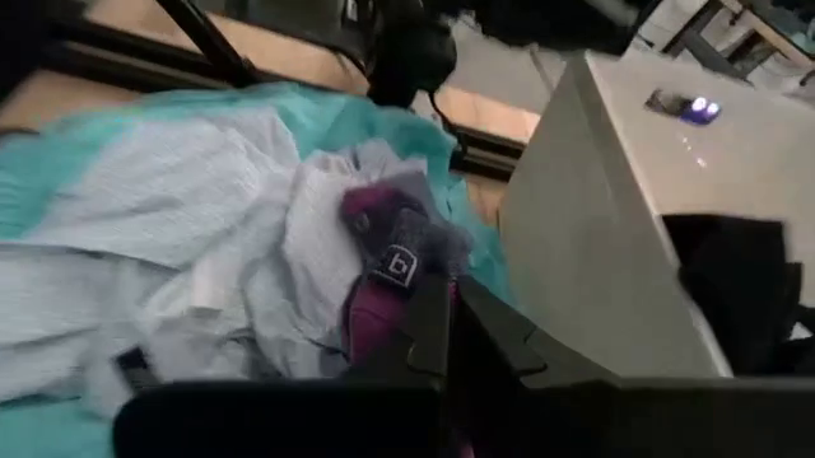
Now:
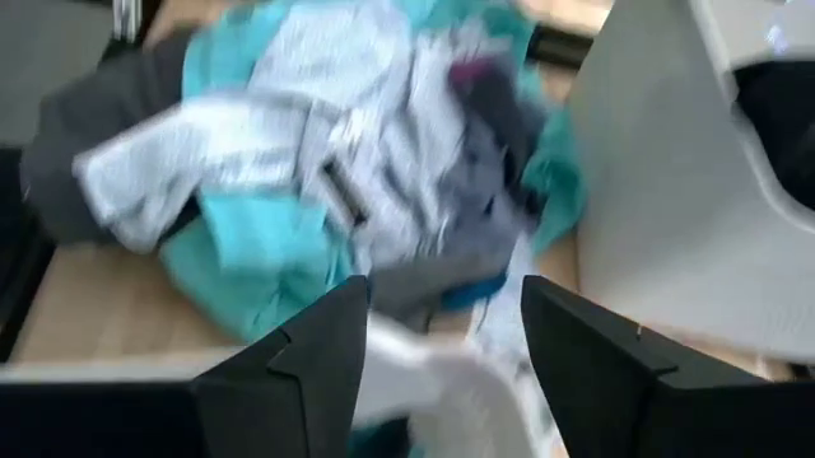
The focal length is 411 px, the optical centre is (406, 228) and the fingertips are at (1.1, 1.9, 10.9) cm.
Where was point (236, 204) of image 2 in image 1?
out of view
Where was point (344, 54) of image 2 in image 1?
[194, 184]
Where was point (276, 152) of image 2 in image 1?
[65, 333]
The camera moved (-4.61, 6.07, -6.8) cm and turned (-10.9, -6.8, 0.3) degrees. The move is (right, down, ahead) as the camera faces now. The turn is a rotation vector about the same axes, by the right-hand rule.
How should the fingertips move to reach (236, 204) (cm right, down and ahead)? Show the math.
In image 1: out of view, so can't triangulate
Estimated depth ≈ 24.1 cm
Right of the camera = (x − centre x) × depth / focal length = (236 − 406) × 24.1 / 411 = -10.0 cm
Down from the camera = (y − centre y) × depth / focal length = (204 − 228) × 24.1 / 411 = -1.4 cm
From the fingertips = (right, down, depth) − fingertips = (-10.0, -1.4, 24.1) − (1.1, 1.9, 10.9) = (-11.1, -3.3, 13.2) cm
Is that point where the fingertips would close? no
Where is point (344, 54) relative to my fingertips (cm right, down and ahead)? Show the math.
In image 1: (194, 184)
Lens distortion: small
Corrected for the turn = (194, 184) rotated by (10.9, 6.8, -0.3) degrees = (245, 108)
Disparity in x = 245 − 344 = -99 px
Pixels from centre = 245 − 406 = -161 px
Depth = (focal length × move right − pixels from centre × move ahead) / disparity = (411 × (-4.61) − (-161) × (-6.8)) / (-99) = (-1894.71 − 1094.8) / (-99) = -2989.51 / (-99) = 30.2 cm
Right of the camera ≈ -4.5 cm
Down from the camera ≈ -12.9 cm
From the fingertips = (right, down, depth) − fingertips = (-4.5, -12.9, 30.2) − (1.1, 1.9, 10.9) = (-5.6, -14.8, 19.3) cm
Is that point where the fingertips would close? no
